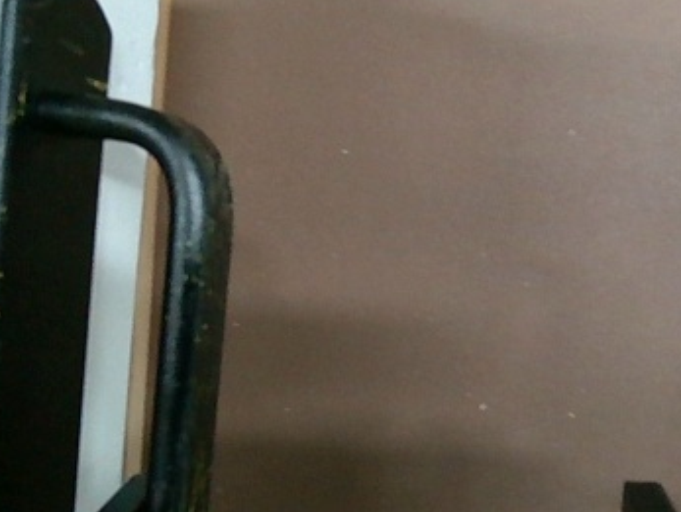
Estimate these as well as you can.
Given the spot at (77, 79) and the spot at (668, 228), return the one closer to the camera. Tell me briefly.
The spot at (77, 79), it seems.
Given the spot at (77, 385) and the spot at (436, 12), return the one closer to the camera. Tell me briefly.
The spot at (77, 385), it seems.
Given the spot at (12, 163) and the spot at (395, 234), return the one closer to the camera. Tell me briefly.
The spot at (12, 163), it seems.
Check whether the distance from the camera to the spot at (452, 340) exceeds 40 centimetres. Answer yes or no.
no
